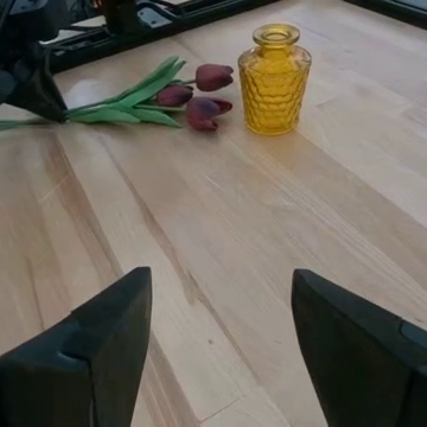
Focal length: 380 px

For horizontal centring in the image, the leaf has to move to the right.
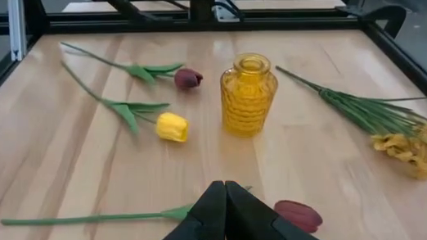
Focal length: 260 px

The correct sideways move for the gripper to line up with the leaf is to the left.
